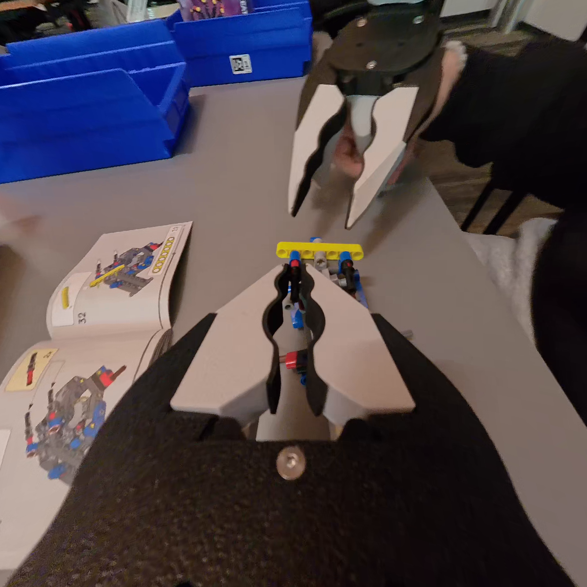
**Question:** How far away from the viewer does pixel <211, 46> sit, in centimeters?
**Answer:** About 49.9 centimeters.

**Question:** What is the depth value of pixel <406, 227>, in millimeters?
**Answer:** It's roughly 241 millimeters from the lens.

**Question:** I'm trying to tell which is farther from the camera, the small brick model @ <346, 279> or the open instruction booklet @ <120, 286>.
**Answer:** It's the open instruction booklet.

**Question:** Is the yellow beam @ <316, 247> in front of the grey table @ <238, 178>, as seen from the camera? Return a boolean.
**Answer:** True

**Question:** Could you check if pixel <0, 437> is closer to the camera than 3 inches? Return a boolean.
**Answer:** False

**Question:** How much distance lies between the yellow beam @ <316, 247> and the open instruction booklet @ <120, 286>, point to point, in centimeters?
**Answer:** Best guess: 17.8 centimeters.

